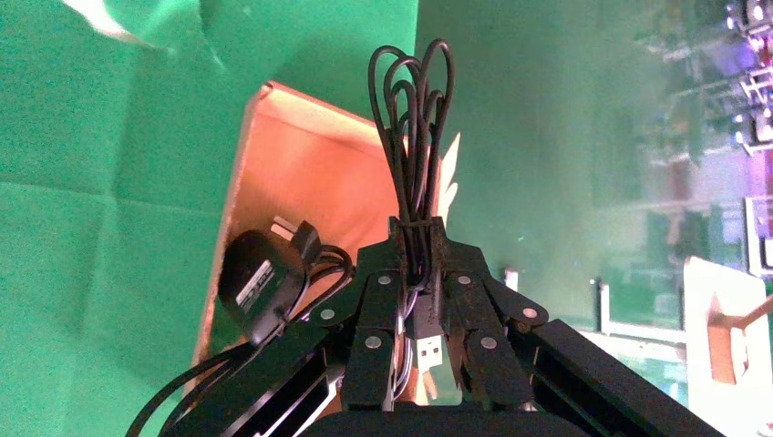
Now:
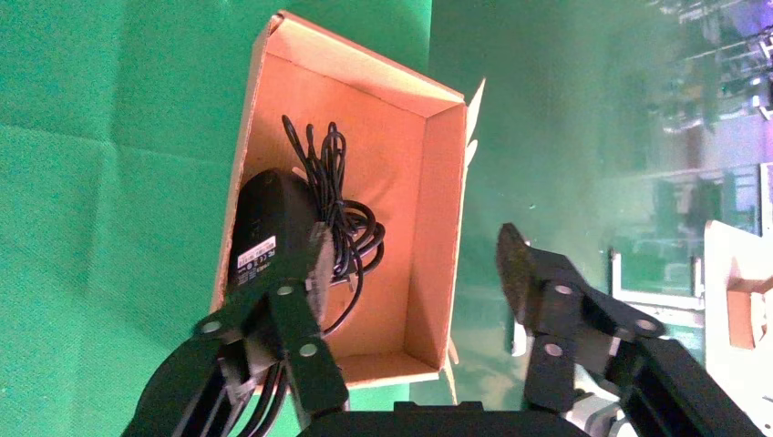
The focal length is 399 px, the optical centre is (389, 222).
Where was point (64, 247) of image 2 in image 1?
[63, 293]
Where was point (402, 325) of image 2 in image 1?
hidden
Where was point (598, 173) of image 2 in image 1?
[587, 205]
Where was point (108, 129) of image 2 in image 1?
[111, 184]
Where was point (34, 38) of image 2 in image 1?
[50, 107]
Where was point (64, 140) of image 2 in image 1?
[70, 196]
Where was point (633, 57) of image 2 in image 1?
[620, 94]
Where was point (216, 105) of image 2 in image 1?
[209, 160]
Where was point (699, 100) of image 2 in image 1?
[685, 135]
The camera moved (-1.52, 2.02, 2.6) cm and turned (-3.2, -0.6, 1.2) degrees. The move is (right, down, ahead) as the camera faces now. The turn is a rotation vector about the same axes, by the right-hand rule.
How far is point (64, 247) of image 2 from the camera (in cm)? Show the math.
Same point in image 1: (63, 293)
Lens distortion: small
With the camera's turn undone = (63, 293) rotated by (3.2, 0.6, -1.2) degrees = (74, 276)
Shift in y = 276 - 247 = 29 px
Pixels from centre = 276 - 222 = 54 px
Depth = (focal length * move down - pixels from centre * move ahead) / shift = (399 * 2.02 - 54 * 2.6) / 29 = (805.98 - 140.4) / 29 = 665.58 / 29 = 23.0 cm
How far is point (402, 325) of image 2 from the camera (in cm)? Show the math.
Same point in image 1: hidden, so can't triangulate
Depth: about 36.2 cm
